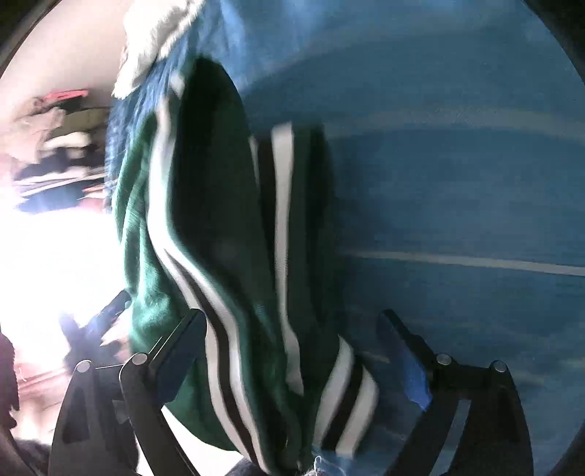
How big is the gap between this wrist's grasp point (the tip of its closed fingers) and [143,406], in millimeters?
98

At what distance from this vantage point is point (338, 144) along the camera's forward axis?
0.104 m

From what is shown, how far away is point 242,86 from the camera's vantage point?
13.8 cm

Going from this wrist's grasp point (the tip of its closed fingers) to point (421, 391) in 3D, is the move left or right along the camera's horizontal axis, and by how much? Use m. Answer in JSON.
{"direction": "right", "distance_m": 0.042}

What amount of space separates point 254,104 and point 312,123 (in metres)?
0.055

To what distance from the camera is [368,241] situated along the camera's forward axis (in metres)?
0.107

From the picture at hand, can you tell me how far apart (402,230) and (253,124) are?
4.61 inches

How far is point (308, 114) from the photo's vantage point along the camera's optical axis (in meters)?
0.110

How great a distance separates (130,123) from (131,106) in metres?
0.058

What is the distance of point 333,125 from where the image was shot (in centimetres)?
10.2

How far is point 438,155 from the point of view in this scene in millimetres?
74

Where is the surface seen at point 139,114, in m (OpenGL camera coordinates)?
(-0.305, 0.264, -0.312)

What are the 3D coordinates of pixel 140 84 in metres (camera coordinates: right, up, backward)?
(-0.338, 0.361, -0.313)

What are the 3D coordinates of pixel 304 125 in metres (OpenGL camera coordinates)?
(0.006, 0.068, -0.113)

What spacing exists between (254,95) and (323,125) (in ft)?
0.215

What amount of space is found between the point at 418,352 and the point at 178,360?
9.1 cm

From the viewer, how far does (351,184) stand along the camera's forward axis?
0.105 meters

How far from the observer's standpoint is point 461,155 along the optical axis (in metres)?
0.068

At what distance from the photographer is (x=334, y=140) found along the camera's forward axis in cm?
10.4

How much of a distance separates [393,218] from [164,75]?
0.377 meters
